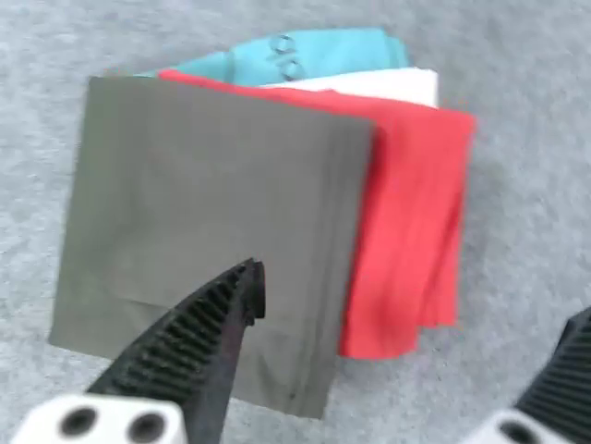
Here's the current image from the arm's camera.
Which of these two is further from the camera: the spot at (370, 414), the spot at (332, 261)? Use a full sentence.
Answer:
Between the spot at (370, 414) and the spot at (332, 261), the object deeper in the scene is the spot at (370, 414).
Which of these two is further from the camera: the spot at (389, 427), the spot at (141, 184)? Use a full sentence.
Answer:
Between the spot at (389, 427) and the spot at (141, 184), the object deeper in the scene is the spot at (389, 427).
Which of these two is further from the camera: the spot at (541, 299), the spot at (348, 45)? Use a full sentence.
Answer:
Between the spot at (541, 299) and the spot at (348, 45), the object deeper in the scene is the spot at (541, 299).
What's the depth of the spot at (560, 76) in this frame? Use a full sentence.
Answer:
The estimated depth of the spot at (560, 76) from the camera is 27.2 centimetres.
